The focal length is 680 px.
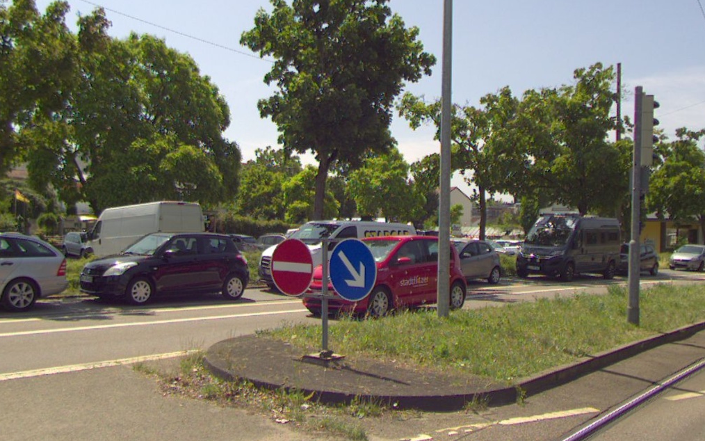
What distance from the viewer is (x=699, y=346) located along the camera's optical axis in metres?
10.3

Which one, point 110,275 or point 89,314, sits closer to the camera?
point 89,314

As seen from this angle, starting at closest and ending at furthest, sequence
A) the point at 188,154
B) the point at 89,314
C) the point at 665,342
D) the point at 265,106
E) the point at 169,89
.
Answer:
the point at 665,342, the point at 89,314, the point at 265,106, the point at 188,154, the point at 169,89

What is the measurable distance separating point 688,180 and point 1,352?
4935 centimetres

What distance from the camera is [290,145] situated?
68.8 ft

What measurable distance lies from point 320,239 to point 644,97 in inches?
346

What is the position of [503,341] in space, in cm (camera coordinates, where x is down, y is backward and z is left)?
(142, -842, -181)

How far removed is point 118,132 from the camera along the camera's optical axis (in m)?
38.8

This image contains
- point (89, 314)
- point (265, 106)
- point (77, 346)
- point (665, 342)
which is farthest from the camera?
point (265, 106)

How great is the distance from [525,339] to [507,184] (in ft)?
92.2

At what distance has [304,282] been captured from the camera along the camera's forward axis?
7.07 meters

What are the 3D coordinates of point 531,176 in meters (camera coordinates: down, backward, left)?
(-2.21, -36.56, -9.28)

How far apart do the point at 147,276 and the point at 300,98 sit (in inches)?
307

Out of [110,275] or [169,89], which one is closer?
[110,275]

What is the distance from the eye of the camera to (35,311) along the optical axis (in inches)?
481

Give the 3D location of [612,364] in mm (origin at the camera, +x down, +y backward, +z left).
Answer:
(1658, -8425, -3099)

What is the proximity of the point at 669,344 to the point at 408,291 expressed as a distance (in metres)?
4.38

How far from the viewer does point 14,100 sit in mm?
14506

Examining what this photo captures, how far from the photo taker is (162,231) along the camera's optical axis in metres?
23.7

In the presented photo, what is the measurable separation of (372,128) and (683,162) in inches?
1378

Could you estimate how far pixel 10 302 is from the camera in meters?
12.0

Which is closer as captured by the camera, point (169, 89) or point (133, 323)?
point (133, 323)

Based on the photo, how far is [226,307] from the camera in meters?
13.8
